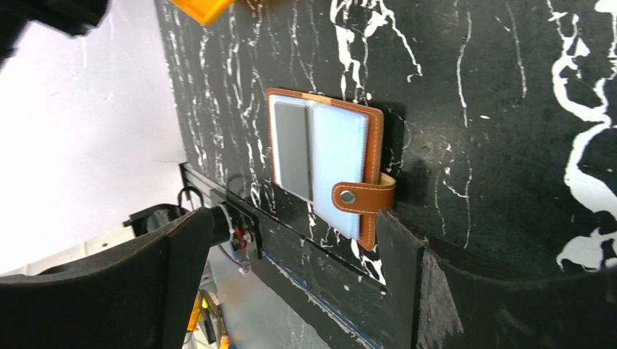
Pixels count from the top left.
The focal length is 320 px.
[request] Determine whether the card holder near (361, 194) is within 30 mm of the end-effector fingertips.
[reply] no
[request] In gripper-forward terms, how far away is the grey-black credit card near (289, 114) from the tips? Answer in millimeters.
[reply] 142
